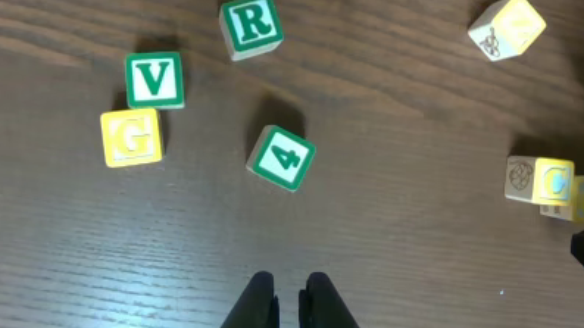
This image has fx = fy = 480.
[INFO] object width the plain yellow block near (130, 127): 31 mm.
